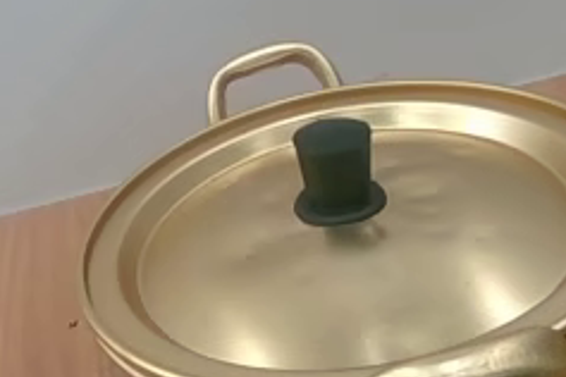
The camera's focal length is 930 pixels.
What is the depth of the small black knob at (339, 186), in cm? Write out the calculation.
Real span: about 3.2 cm
Opposite edges: (337, 117), (341, 225)
Span in the image = sqrt((341 - 337)^2 + (225 - 117)^2) = 108 px
Distance from the camera = focal length * real span / span in the image = 930 * 3.2 / 108 = 27.6 cm
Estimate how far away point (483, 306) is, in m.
0.24
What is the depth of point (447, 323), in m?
0.24
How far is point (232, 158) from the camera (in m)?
0.34
